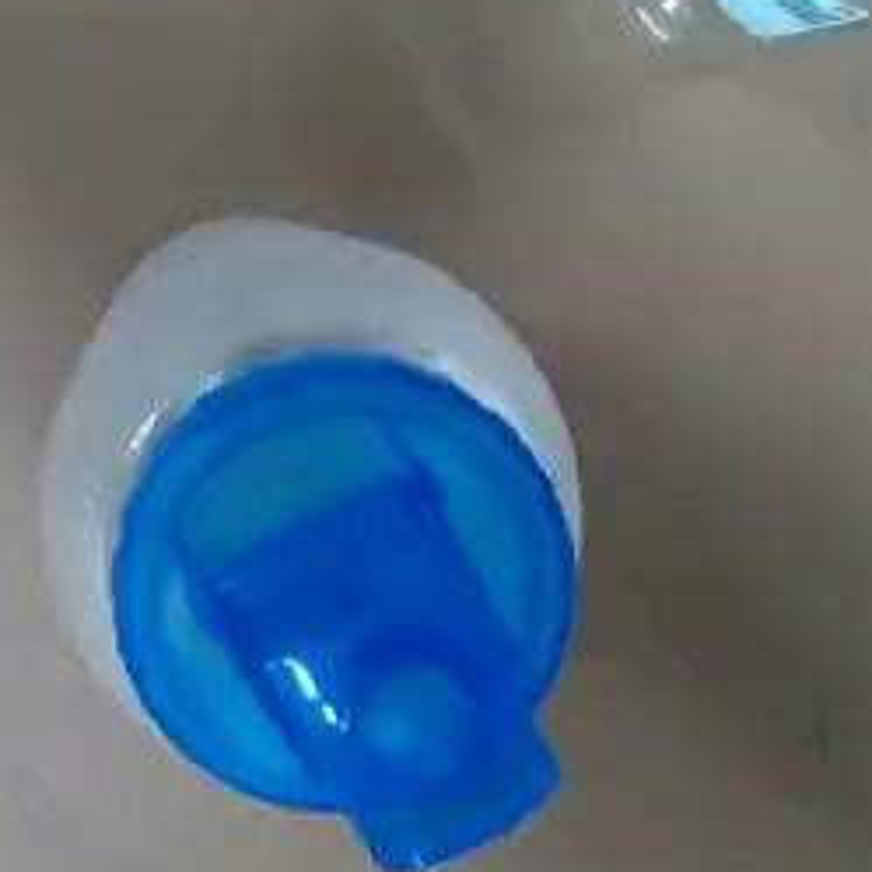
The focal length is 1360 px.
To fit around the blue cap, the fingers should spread 59 mm.
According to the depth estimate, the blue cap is 171 mm from the camera.
